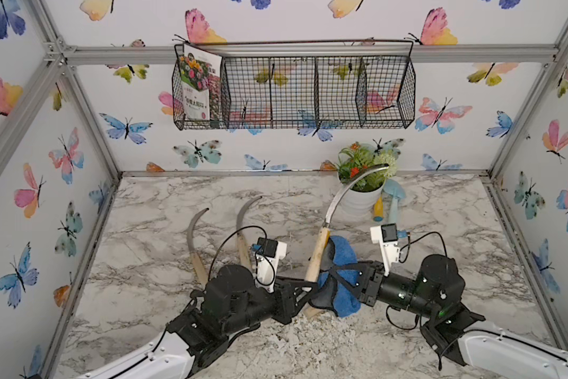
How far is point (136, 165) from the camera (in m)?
1.249
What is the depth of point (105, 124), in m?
1.127
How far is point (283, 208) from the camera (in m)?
1.144
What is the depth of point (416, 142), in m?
1.174
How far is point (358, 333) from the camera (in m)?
0.916
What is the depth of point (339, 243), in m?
0.761
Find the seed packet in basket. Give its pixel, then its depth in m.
(199, 70), 0.892 m
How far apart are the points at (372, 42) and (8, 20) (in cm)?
78.6
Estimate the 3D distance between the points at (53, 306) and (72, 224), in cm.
21.2
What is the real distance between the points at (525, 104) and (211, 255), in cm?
92.3
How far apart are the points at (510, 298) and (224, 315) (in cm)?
73.2
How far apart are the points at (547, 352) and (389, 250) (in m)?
0.277
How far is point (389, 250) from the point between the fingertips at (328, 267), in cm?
11.9
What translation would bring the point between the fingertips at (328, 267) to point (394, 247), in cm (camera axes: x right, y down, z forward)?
11.4, -4.3, -4.2
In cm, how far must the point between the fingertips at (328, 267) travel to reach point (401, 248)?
13.9
